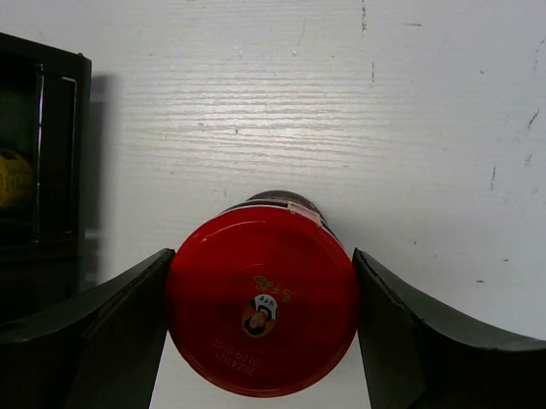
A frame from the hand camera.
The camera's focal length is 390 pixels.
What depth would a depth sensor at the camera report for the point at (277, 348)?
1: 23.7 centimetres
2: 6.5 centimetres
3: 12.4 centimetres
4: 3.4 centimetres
3: 12.4 centimetres
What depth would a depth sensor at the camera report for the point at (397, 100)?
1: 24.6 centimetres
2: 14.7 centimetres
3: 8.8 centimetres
1: 24.6 centimetres
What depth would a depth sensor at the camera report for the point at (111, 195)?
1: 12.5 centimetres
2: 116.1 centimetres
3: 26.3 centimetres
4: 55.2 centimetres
3: 26.3 centimetres
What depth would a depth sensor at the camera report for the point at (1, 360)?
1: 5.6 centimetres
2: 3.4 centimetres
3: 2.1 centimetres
1: 5.6 centimetres
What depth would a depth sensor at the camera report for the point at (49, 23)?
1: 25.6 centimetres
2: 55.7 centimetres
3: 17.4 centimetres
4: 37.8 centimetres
1: 25.6 centimetres
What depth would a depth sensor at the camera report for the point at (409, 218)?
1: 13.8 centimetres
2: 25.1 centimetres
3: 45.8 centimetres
2: 25.1 centimetres
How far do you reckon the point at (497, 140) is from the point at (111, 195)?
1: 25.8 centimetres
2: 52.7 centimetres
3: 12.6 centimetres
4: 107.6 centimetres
1: 25.8 centimetres
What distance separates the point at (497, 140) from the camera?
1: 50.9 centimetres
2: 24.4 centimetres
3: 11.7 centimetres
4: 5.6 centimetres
2: 24.4 centimetres
